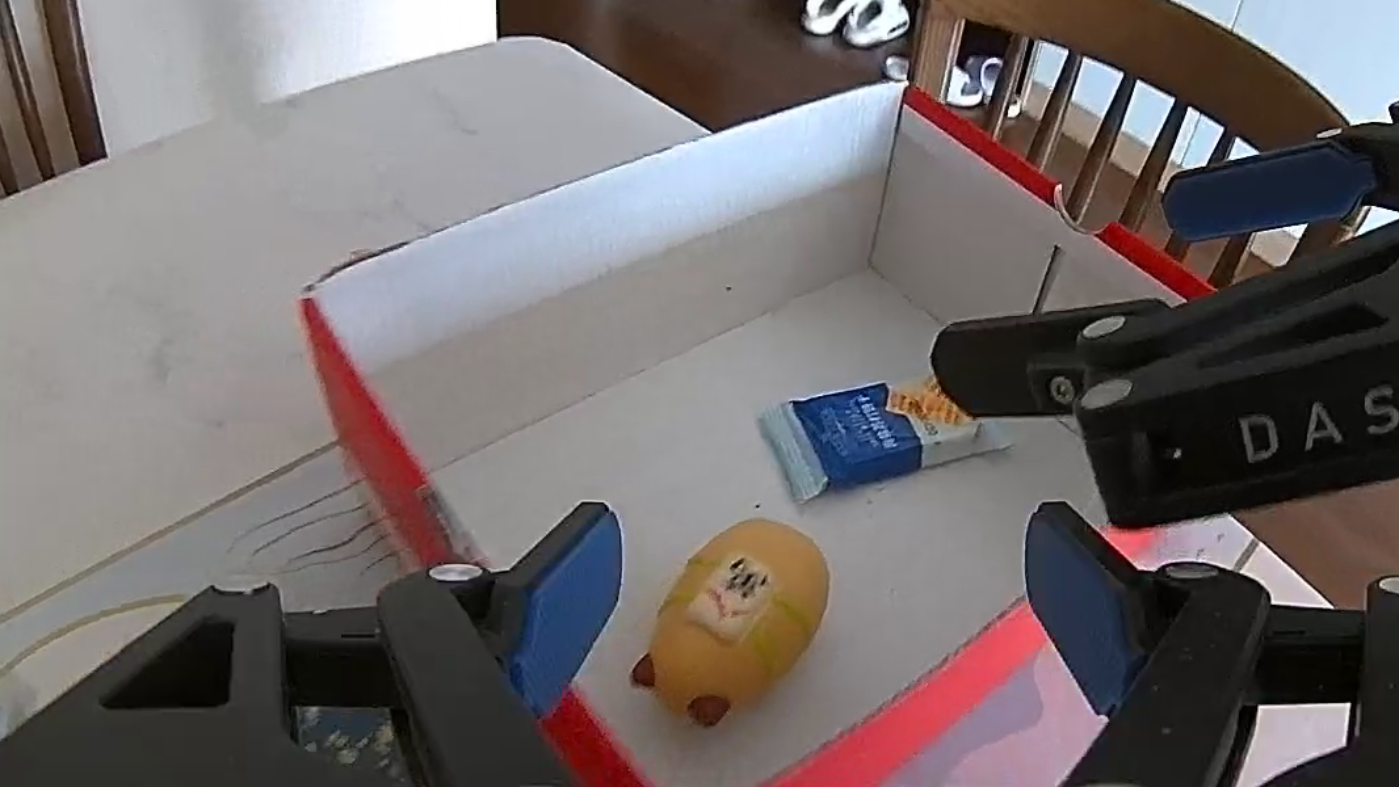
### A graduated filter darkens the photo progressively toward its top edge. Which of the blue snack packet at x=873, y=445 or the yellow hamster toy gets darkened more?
The blue snack packet

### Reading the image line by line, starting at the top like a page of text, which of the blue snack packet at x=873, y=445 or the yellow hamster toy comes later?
The yellow hamster toy

